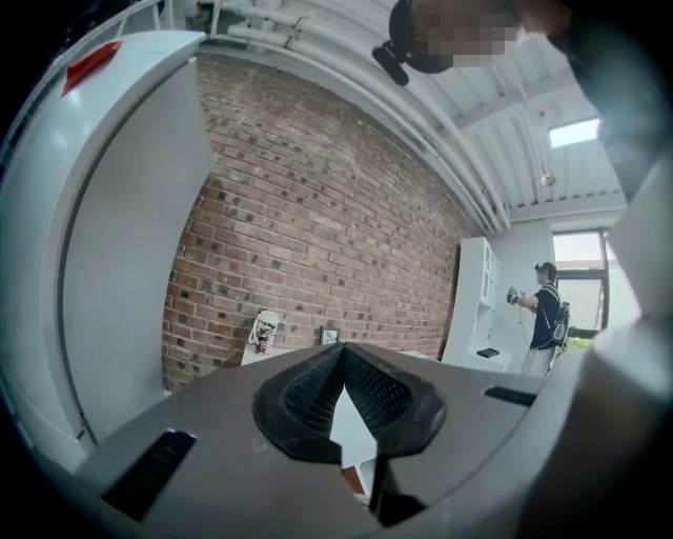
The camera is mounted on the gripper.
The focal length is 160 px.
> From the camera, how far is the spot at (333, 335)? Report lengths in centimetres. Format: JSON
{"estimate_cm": 82}
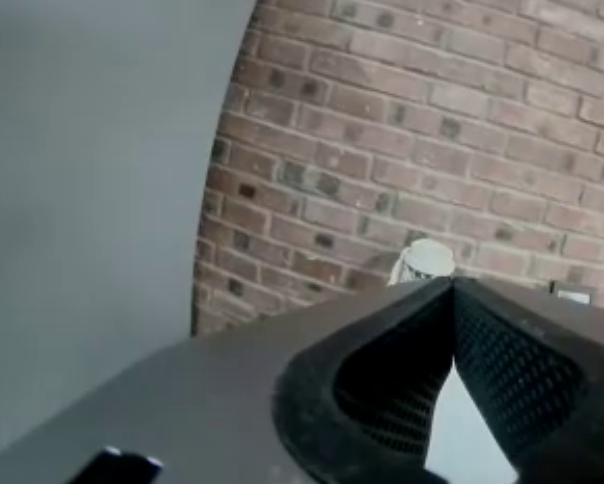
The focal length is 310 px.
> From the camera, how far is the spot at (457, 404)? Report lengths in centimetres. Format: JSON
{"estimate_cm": 45}
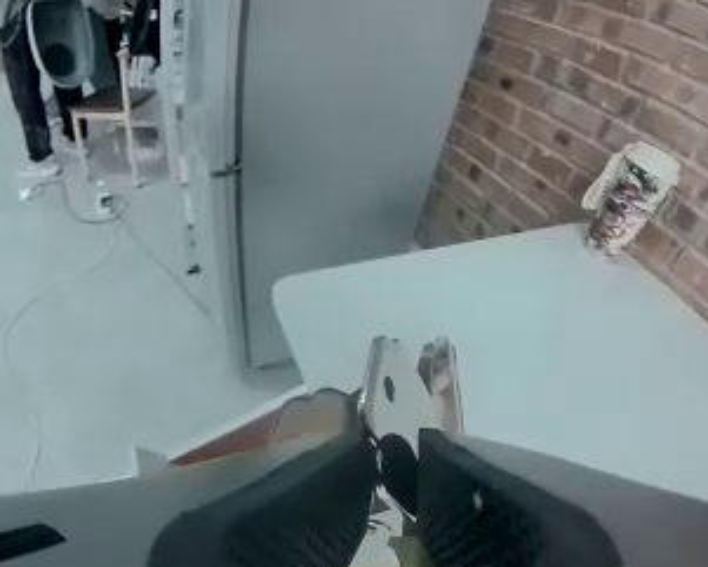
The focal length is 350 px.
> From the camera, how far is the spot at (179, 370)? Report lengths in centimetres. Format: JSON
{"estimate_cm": 107}
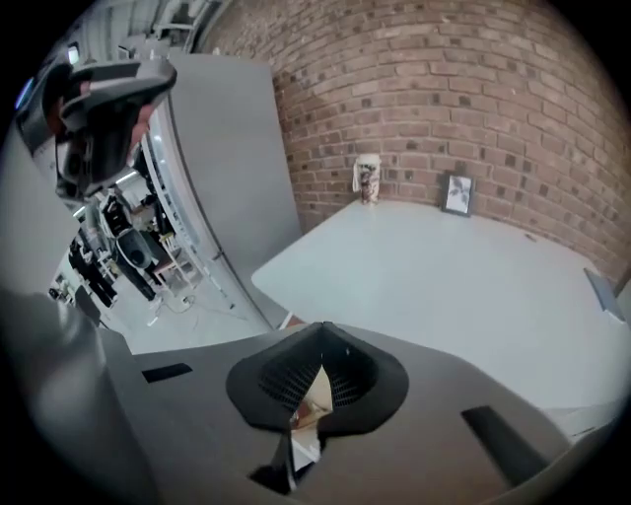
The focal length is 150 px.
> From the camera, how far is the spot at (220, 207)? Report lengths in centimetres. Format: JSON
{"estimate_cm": 50}
